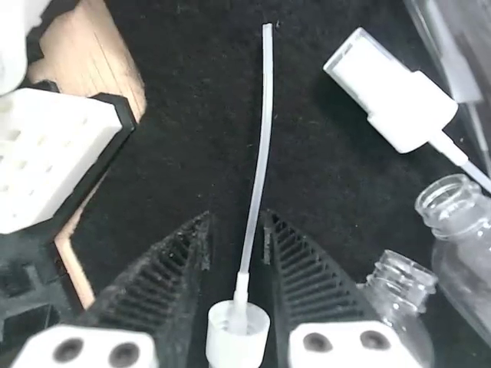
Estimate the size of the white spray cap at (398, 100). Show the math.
True span: about 4.3 cm
Edges: (339, 47), (436, 135)
Span in pixels = sqrt((436 - 339)^2 + (135 - 47)^2) = 131 px
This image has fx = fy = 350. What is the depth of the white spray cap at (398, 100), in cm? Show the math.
Distance = focal length * true span / span in pixels = 350 * 4.3 / 131 = 11.5 cm
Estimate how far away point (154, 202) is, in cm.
13.9
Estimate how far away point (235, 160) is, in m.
0.136
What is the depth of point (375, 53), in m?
0.116
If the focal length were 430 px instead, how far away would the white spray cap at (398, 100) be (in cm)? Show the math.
Distance = focal length * true span / span in pixels = 430 * 4.3 / 131 = 14.1 cm
